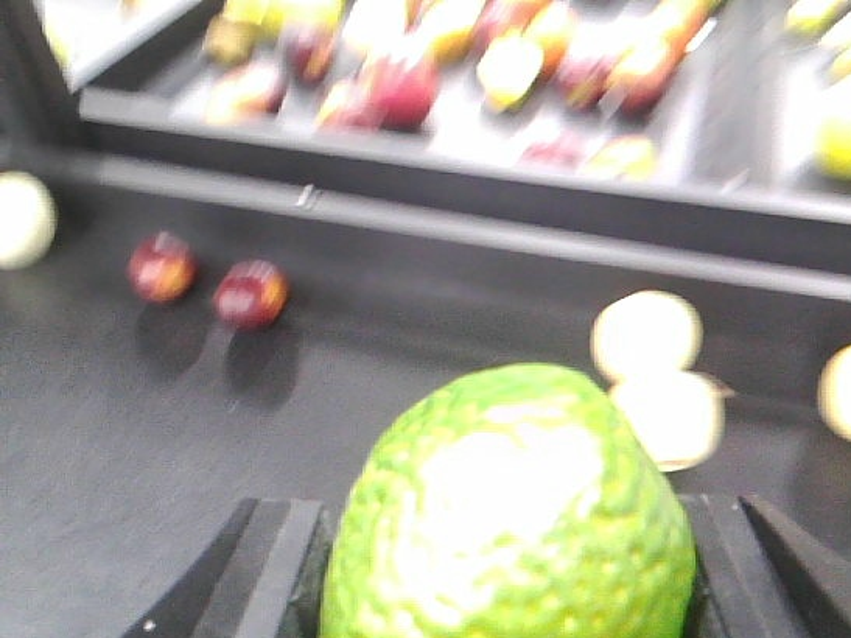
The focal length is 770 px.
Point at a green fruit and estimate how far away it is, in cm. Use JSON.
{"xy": [514, 564], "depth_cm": 10.2}
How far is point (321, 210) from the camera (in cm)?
79.5
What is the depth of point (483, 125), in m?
1.05
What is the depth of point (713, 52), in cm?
116.0
